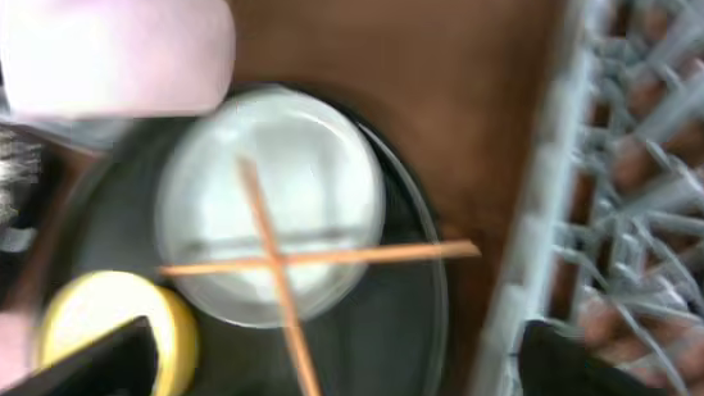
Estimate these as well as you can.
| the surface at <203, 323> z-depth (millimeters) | 338 |
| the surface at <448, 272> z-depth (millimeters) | 295 |
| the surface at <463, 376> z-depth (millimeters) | 281 |
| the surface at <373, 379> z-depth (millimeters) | 296 |
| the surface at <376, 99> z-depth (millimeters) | 350 |
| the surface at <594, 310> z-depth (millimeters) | 261 |
